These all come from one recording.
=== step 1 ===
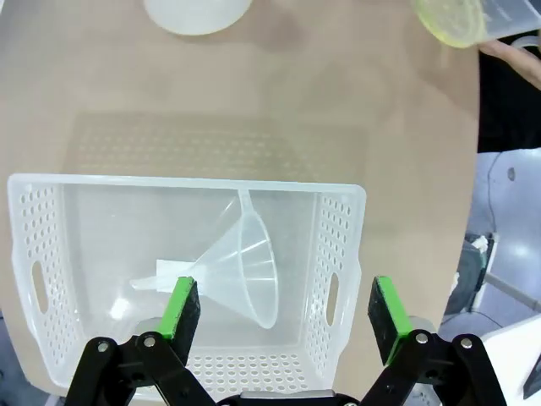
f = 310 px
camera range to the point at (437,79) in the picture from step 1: 29.8 cm
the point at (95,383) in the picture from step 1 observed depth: 6.9 cm
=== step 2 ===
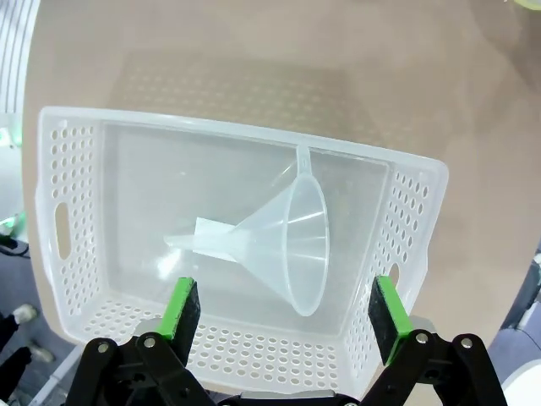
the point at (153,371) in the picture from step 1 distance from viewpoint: 7.8 cm
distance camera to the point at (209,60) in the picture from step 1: 25.8 cm
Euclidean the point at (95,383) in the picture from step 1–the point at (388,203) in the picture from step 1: 31.1 cm
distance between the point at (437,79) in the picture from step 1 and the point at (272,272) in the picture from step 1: 28.9 cm
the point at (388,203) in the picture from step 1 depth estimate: 31.6 cm
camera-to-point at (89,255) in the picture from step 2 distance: 26.5 cm
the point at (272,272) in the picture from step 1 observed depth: 30.9 cm
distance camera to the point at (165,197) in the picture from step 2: 26.4 cm
